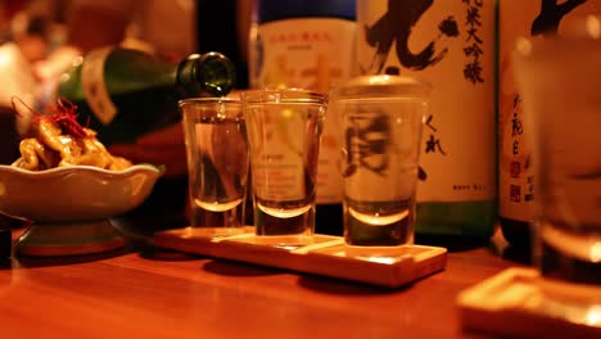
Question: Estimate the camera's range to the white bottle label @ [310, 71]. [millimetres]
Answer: The depth is 670 mm.

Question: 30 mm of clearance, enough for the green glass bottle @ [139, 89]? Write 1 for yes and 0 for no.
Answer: 0

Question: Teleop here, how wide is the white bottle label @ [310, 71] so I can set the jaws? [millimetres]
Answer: Looks like 74 mm.

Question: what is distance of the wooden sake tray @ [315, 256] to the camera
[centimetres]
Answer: Roughly 50.5 cm.

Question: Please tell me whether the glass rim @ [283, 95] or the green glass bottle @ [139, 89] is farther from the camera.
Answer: I'd go with the green glass bottle.

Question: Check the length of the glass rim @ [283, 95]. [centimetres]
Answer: 5.3 cm.

